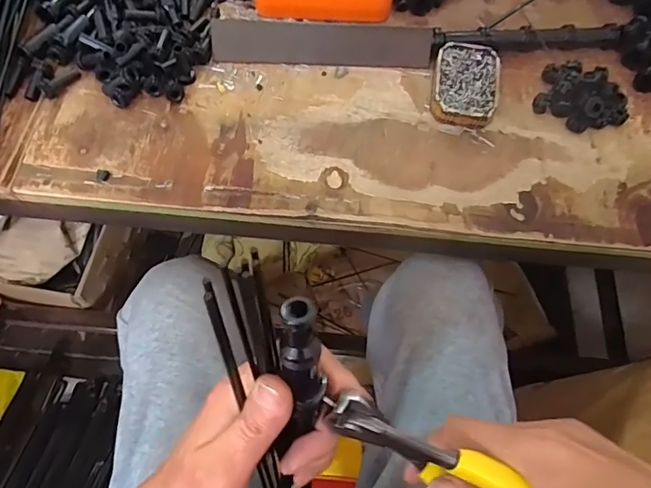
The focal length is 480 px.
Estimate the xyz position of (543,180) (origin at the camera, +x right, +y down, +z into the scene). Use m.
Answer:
(0.198, -0.058, 0.436)

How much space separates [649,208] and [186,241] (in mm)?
979

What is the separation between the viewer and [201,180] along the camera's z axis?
1.399ft

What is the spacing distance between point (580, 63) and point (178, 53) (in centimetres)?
38.9

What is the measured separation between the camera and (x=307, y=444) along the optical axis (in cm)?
24.2

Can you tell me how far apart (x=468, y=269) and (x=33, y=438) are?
3.089 feet

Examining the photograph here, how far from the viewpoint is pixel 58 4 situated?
0.476 m

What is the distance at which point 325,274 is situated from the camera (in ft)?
3.757

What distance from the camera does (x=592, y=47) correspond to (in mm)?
515

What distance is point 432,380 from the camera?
0.432m

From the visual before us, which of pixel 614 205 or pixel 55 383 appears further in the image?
pixel 55 383

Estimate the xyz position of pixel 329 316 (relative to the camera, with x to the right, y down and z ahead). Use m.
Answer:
(0.010, 0.169, 1.113)

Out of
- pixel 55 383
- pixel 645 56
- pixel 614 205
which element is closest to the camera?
pixel 614 205

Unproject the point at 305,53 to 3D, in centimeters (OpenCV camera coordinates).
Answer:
(-2.0, -19.1, 48.1)

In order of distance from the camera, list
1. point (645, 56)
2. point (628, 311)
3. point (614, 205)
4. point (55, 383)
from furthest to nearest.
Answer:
point (55, 383), point (628, 311), point (645, 56), point (614, 205)

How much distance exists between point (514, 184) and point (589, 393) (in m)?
0.388

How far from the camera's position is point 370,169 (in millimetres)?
441

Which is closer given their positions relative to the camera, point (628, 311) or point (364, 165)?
point (364, 165)

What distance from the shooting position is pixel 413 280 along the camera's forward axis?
47.2cm

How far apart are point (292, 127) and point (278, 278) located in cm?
70.3

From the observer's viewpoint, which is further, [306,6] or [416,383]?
[306,6]

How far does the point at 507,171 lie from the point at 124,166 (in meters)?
0.346

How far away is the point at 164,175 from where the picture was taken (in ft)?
1.397
